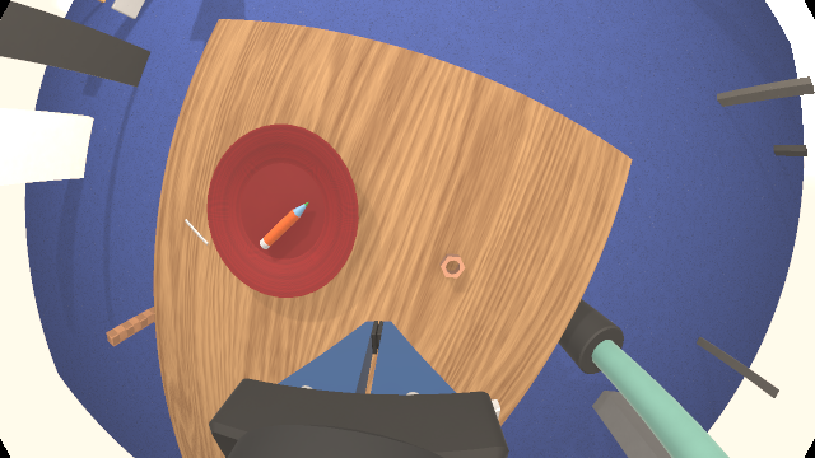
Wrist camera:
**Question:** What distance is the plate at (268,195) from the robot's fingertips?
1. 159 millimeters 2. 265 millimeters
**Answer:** 2

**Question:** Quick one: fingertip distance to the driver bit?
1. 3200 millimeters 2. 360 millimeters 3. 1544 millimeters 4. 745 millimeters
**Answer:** 2

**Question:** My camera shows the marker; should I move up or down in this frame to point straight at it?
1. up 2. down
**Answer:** 1

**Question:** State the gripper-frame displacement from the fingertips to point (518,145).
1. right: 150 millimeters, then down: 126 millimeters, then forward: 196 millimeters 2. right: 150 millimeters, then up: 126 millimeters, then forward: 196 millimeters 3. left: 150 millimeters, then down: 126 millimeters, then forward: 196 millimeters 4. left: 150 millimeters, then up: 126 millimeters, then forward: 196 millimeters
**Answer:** 2

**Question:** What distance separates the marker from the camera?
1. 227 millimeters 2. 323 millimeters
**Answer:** 2

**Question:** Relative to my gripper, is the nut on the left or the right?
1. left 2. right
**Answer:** 2

